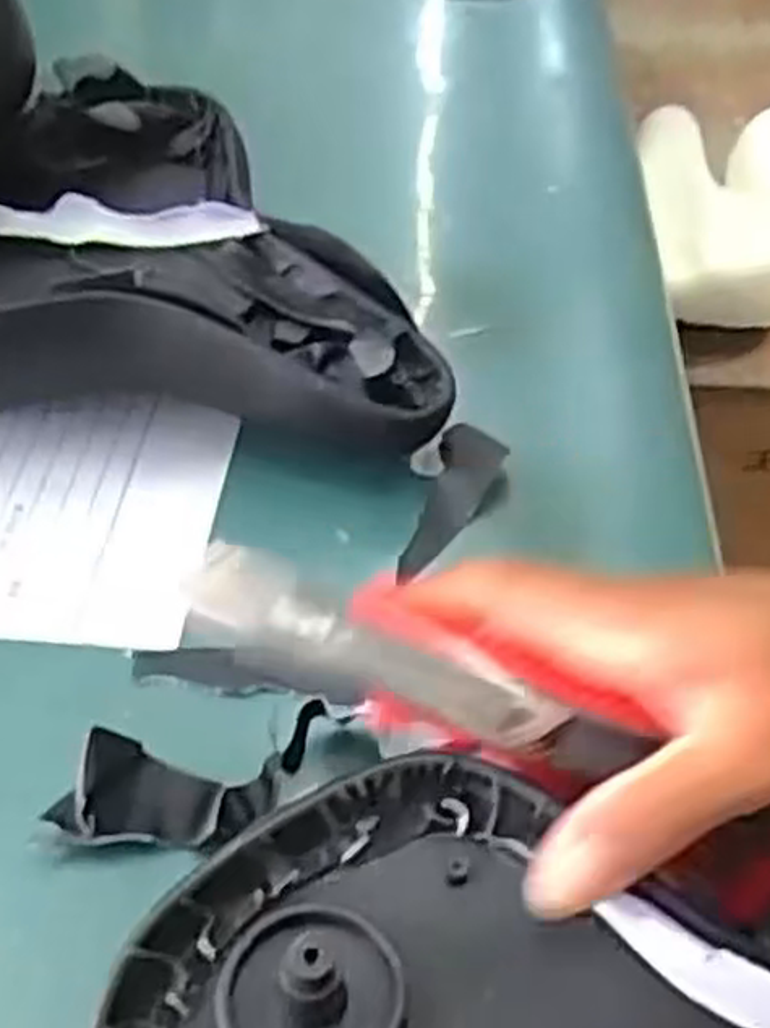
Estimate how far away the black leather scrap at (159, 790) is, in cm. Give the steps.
Edges: (41, 822), (324, 708)
Actual size ≈ 8.7 cm
Size in pixels = √((324 - 41)² + (822 - 708)²) = 305 px
Focal length ≈ 1130 px
Depth = focal length · actual size / size in pixels = 1130 · 8.7 / 305 = 32.2 cm
